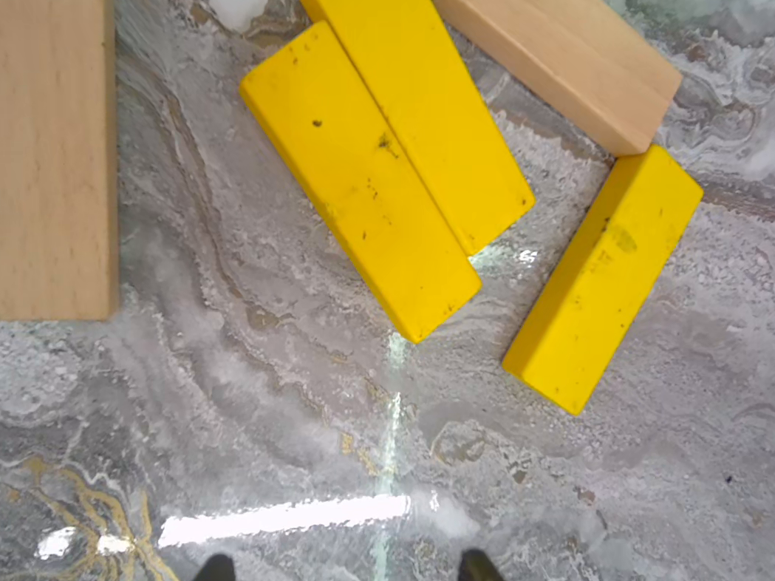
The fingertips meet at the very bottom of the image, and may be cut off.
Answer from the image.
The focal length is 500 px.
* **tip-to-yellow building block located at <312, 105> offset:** left: 1.0 cm, up: 6.9 cm, forward: 8.7 cm
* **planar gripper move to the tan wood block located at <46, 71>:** left: 7.5 cm, up: 7.8 cm
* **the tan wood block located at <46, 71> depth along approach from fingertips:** 7.2 cm
